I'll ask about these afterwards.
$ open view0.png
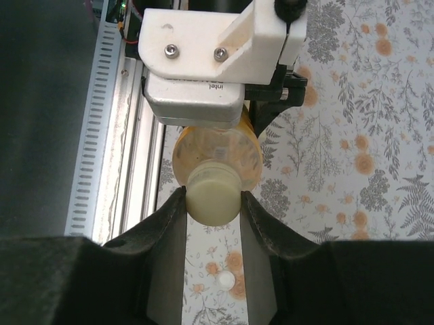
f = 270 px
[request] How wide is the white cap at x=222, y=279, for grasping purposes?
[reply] 0.031 m.
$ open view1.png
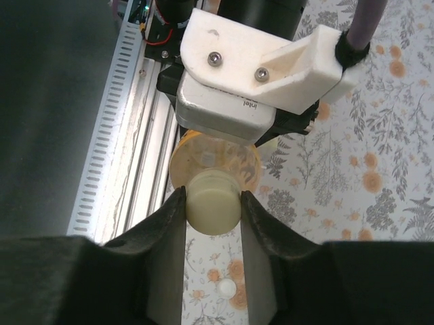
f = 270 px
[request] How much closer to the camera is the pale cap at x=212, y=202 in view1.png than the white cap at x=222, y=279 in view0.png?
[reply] 0.301 m.
